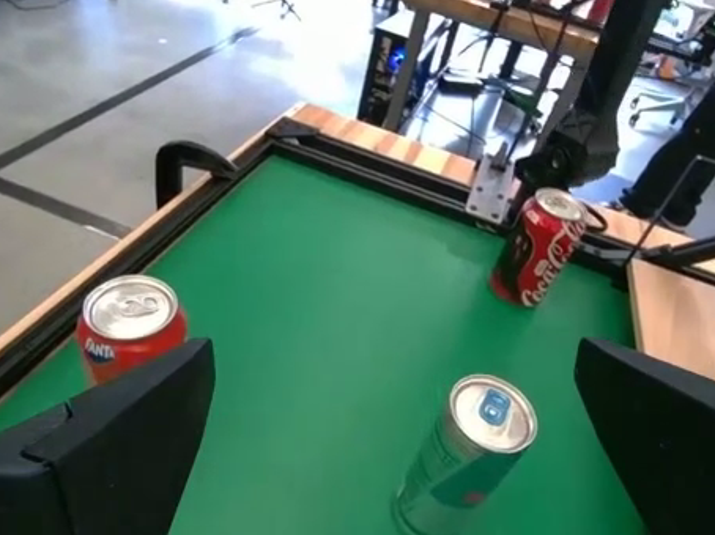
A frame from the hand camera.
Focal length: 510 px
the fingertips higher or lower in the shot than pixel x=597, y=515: higher
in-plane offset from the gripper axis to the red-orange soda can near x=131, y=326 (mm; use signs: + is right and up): -137, -74
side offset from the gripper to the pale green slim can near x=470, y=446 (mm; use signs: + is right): 55
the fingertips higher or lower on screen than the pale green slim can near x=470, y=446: higher
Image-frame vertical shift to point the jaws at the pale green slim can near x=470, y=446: down
